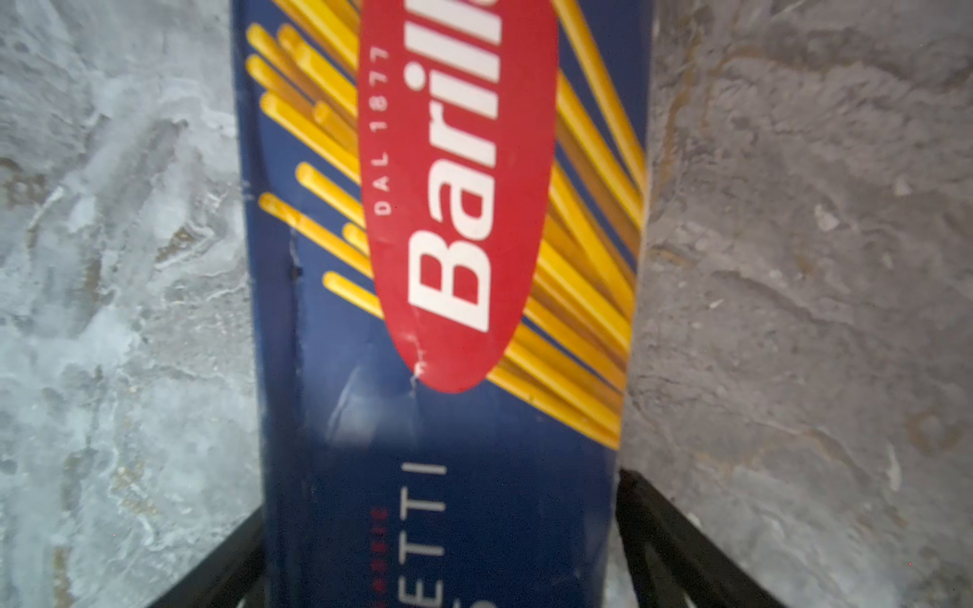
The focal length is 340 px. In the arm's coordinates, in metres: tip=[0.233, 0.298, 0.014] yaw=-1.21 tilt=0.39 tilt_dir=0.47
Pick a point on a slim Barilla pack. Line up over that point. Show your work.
Slim Barilla pack: at (444, 125)
Going straight down, the gripper lands at: (469, 484)
Offset right in the image ≈ -0.003 m
Offset up in the image ≈ 0.081 m
Image right, in the arm's axes = (cos(yaw), sin(yaw)) = (cos(-1.21), sin(-1.21)) = (0.353, -0.936)
Image up, in the arm's axes = (-sin(yaw), cos(yaw)) = (0.936, 0.353)
Move = offset right × image right + offset up × image up = -0.003 × (0.353, -0.936) + 0.081 × (0.936, 0.353) = (0.075, 0.031) m
New position = tip + move = (0.233, 0.298) + (0.075, 0.031) = (0.308, 0.329) m
Distance to move = √(0.075² + 0.031²) = 0.081 m
Lined up already (within 0.02 m)? 0.081 ≥ 0.02, so no
